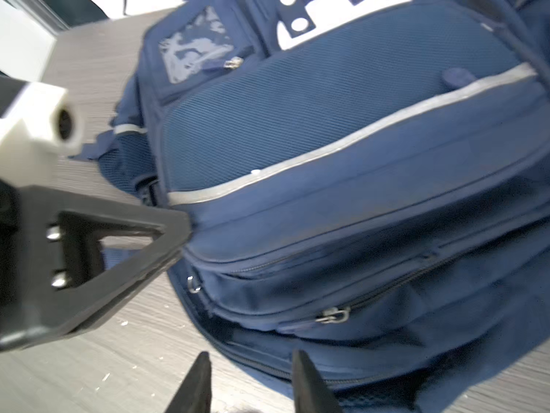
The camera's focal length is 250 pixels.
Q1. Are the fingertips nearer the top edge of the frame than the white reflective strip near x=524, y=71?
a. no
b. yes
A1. a

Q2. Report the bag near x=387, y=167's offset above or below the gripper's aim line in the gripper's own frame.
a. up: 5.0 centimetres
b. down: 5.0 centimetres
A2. a

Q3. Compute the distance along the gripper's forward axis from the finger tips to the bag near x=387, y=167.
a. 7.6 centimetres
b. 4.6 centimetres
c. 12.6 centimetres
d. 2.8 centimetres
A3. a

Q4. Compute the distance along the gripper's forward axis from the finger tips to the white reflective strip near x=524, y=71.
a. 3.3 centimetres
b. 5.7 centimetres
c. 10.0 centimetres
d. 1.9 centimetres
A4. c

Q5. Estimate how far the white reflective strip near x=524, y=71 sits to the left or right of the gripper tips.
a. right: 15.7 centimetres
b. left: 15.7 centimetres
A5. a

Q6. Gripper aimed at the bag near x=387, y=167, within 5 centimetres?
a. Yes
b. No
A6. b

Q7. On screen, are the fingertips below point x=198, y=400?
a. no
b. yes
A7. a

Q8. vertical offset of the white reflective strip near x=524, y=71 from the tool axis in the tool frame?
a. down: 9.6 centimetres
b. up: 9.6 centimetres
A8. b

